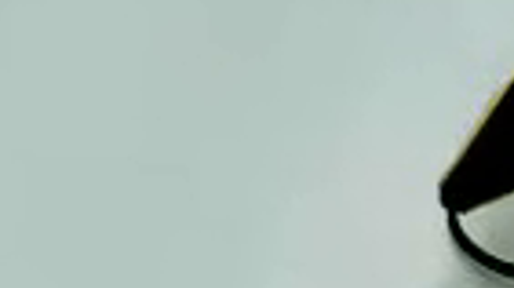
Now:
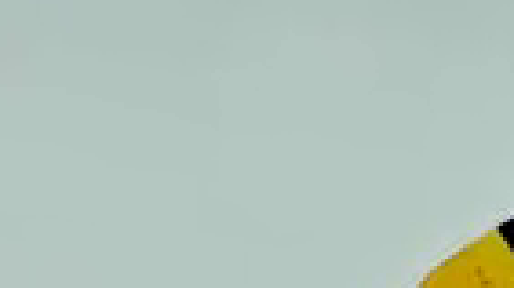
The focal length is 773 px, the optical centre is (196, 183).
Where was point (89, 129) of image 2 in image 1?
out of view
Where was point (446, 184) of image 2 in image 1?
[315, 47]
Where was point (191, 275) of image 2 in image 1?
[20, 235]
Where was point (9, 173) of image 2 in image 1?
out of view
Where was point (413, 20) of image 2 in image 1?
out of view
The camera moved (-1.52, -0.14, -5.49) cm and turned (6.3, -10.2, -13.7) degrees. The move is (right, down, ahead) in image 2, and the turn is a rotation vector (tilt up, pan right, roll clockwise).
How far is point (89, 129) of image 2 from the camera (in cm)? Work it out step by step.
Match in image 1: out of view, so can't triangulate
Depth ≈ 36.6 cm
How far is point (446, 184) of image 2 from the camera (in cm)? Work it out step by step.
Match in image 1: (315, 47)
Lens distortion: too large to triangulate
Depth ≈ 32.9 cm
